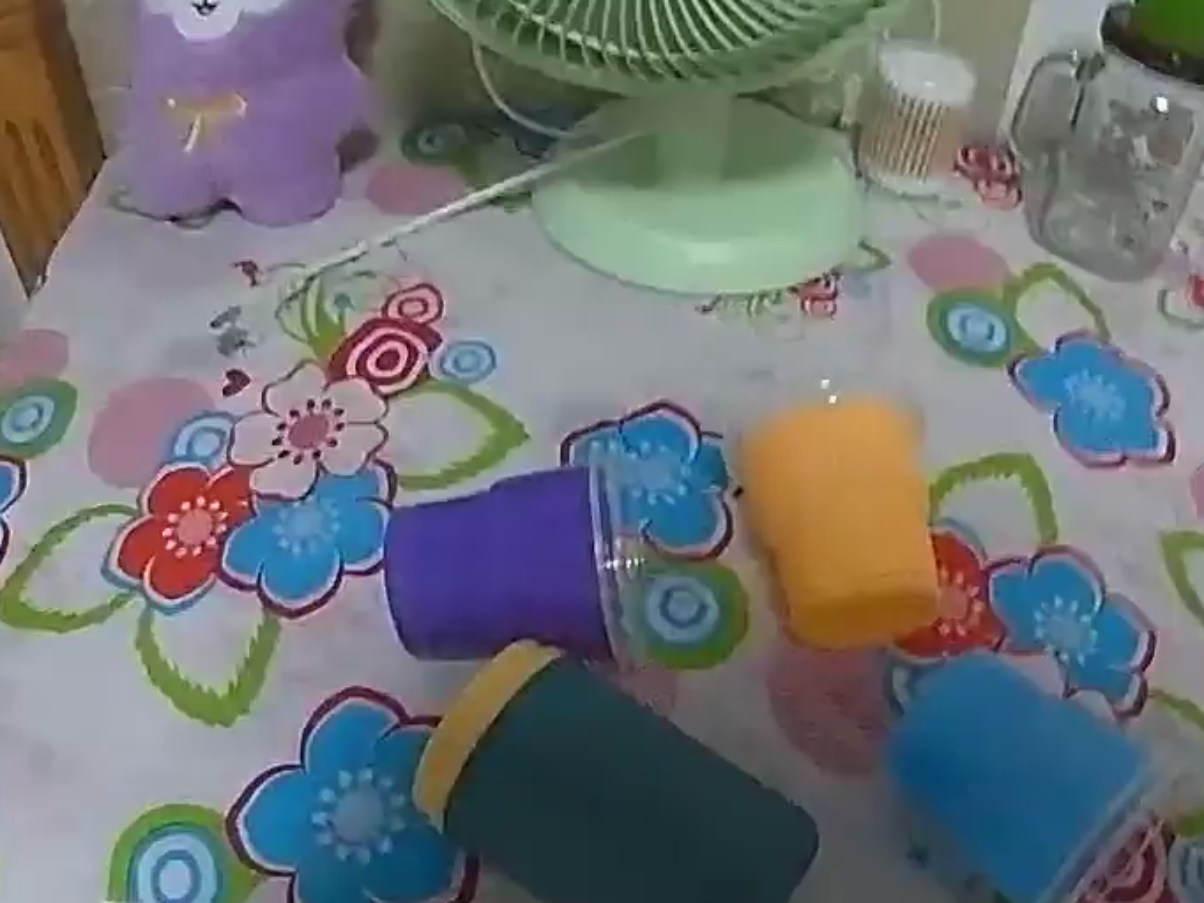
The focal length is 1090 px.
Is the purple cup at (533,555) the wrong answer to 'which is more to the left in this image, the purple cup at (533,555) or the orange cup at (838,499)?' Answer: no
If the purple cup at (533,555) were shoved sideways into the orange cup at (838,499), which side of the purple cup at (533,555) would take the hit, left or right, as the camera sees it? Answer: right
